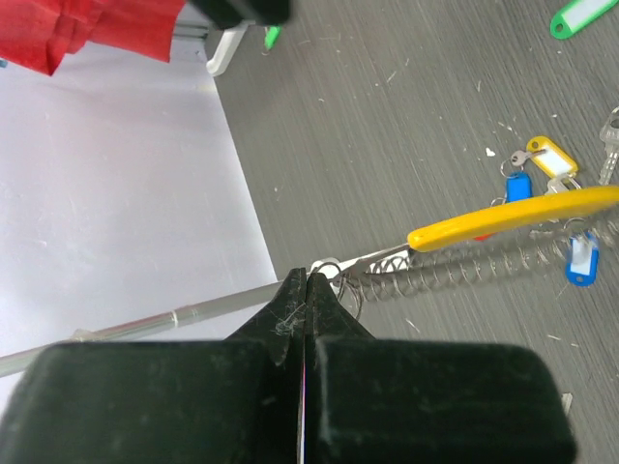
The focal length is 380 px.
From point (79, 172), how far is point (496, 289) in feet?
2.25

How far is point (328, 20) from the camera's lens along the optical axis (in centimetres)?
50.9

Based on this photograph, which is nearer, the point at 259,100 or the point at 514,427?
the point at 514,427

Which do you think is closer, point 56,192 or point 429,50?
point 429,50

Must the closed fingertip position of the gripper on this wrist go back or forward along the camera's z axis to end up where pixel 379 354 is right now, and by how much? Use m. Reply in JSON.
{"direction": "back", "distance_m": 0.115}

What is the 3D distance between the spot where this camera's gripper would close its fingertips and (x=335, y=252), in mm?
453

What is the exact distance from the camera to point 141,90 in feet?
2.52

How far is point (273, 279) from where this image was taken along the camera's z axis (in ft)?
2.62

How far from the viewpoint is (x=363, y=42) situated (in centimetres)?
46.6

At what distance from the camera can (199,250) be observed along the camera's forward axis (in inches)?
29.15

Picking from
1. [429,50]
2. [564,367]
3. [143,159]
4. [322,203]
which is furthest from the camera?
[143,159]

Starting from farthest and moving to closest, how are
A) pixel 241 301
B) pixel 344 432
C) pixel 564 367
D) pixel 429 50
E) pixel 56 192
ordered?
pixel 56 192 → pixel 241 301 → pixel 429 50 → pixel 564 367 → pixel 344 432

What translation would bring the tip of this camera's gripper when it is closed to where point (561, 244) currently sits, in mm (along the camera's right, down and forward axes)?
(223, -8, 179)

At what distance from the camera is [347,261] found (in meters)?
0.57

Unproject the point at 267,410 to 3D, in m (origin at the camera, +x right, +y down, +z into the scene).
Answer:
(-0.006, 0.023, 0.049)

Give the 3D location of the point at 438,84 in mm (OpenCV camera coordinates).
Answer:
(135, -156, 395)

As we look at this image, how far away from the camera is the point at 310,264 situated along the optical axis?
0.66 m

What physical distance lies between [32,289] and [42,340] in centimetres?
8.2

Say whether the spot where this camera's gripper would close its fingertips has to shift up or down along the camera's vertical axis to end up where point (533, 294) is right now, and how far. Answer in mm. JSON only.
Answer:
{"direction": "down", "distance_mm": 41}

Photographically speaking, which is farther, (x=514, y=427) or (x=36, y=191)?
(x=36, y=191)

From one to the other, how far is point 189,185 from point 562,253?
64.9 centimetres

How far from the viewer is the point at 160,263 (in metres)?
0.70

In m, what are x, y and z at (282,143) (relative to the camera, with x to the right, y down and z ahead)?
(-0.046, -0.156, 0.658)

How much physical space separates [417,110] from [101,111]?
0.60 meters

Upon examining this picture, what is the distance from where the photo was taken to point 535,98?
32.3 centimetres

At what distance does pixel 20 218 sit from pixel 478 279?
0.68 metres

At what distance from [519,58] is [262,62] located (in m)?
0.45
